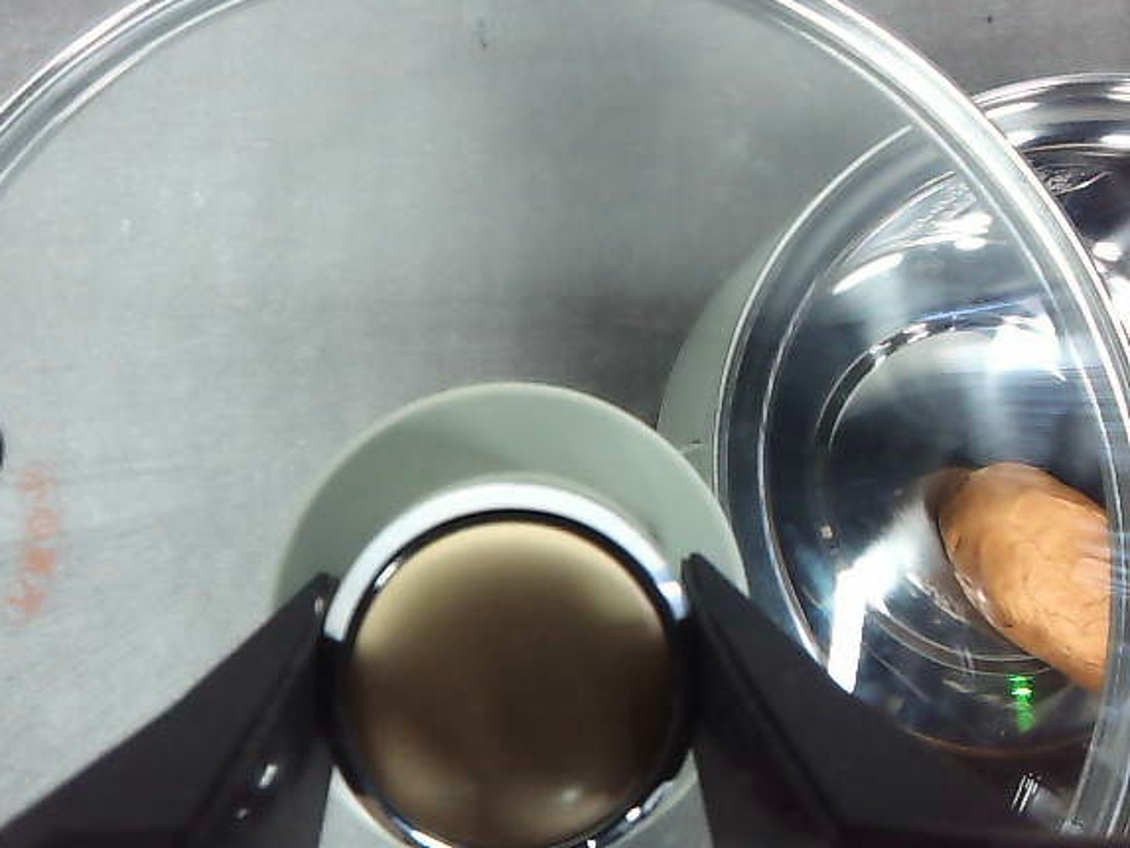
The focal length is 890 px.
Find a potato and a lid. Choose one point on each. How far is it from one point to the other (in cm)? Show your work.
Potato: pixel (1026, 541), depth ≈ 28.6 cm
Lid: pixel (391, 158), depth ≈ 42.8 cm
Gap in the image plane ≈ 27.2 cm
Depth gap = 42.8 − 28.6 = 14.2 cm
Straight-line distance = √(gap in the image plane² + depth gap²) = √(27.2² + 14.2²) = 30.7 cm
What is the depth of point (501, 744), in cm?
9.8
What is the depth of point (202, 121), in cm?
43.7
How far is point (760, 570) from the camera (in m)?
0.261
